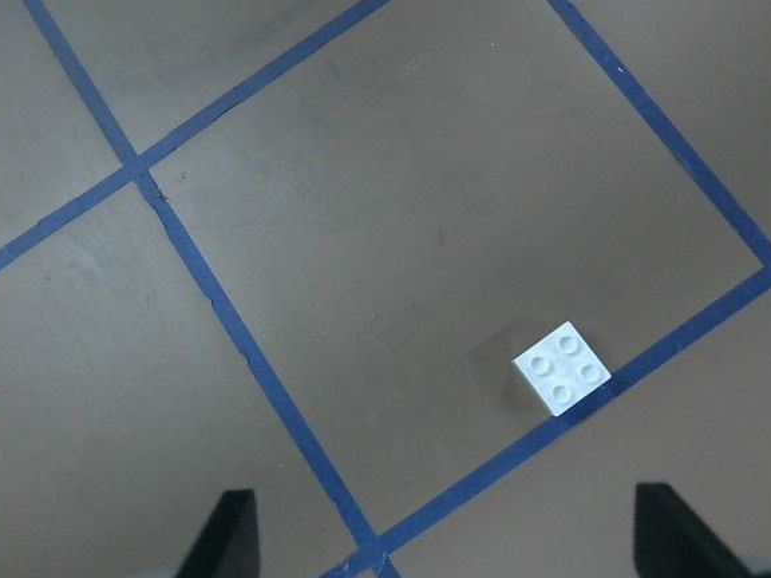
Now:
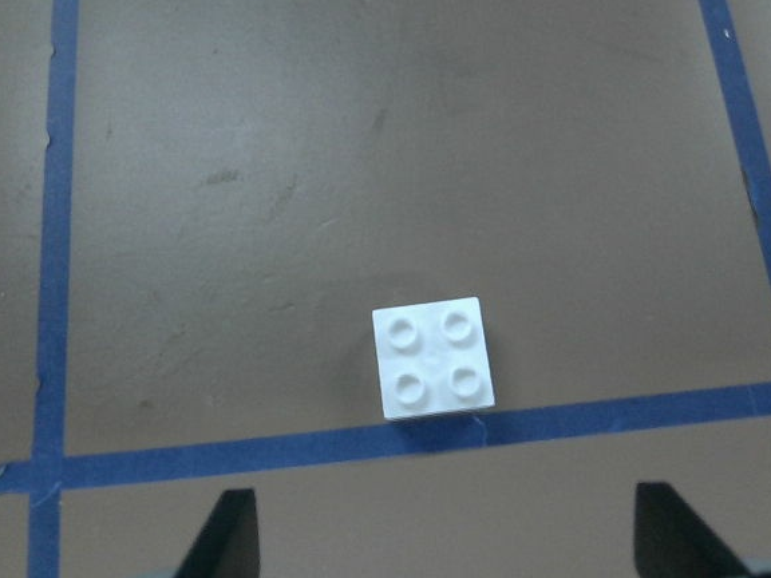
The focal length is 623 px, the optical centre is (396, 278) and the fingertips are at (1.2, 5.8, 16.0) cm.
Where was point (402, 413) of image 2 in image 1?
[564, 409]
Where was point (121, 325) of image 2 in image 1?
[362, 444]
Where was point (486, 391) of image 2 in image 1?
[603, 371]
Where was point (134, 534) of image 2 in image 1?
[446, 556]
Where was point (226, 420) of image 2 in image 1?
[459, 464]
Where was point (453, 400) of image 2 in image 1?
[588, 386]
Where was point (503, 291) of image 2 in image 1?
[576, 303]
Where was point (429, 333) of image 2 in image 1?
[553, 356]
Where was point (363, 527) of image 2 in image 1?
[571, 482]
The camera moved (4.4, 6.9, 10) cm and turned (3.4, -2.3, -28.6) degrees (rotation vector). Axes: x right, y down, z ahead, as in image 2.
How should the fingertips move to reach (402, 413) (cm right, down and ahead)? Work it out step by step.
Match in image 1: (564, 409)
Lens distortion: small
Without the rotation = (564, 409) rotated by (-3.4, 2.3, 28.6) degrees = (498, 521)
Parallax in y = 521 - 413 = 108 px
Pixels from centre = 521 - 278 = 243 px
Depth = (focal length * move down - pixels from centre * move ahead) / parallax = (623 * 6.9 - 243 * 10) / 108 = (4298.7 - 2430) / 108 = 1868.7 / 108 = 17.3 cm
Right of the camera = (x - centre x) * depth / focal length = (402 - 396) * 17.3 / 623 = 0.2 cm
Down from the camera = (y - centre y) * depth / focal length = (413 - 278) * 17.3 / 623 = 3.7 cm
From the fingertips = (right, down, depth) - fingertips = (0.2, 3.7, 17.3) - (1.2, 5.8, 16.0) = (-1.0, -2.1, 1.3) cm
If I closed now, would that point be between the fingertips? no
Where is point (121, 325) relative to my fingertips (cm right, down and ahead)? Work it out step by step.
Match in image 1: (362, 444)
Lens distortion: small
Without the rotation = (362, 444) rotated by (-3.4, 2.3, 28.6) degrees = (300, 451)
Parallax in x = 300 - 121 = 179 px
Pixels from centre = 300 - 396 = -96 px
Depth = (focal length * move right - pixels from centre * move ahead) / parallax = (623 * 4.4 - (-96) * 10) / 179 = (2741.2 - (-960)) / 179 = 3701.2 / 179 = 20.7 cm
Right of the camera = (x - centre x) * depth / focal length = (121 - 396) * 20.7 / 623 = -9.1 cm
Down from the camera = (y - centre y) * depth / focal length = (325 - 278) * 20.7 / 623 = 1.6 cm
From the fingertips = (right, down, depth) - fingertips = (-9.1, 1.6, 20.7) - (1.2, 5.8, 16.0) = (-10.3, -4.2, 4.7) cm
If I closed now, would that point be between the fingertips? no
